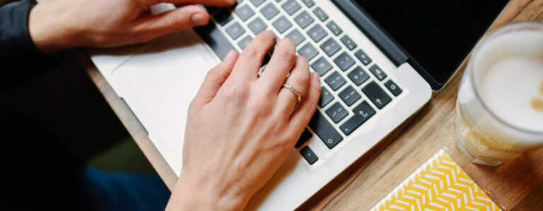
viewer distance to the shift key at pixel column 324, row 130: 42 cm
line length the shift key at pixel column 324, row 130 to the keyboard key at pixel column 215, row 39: 15 cm
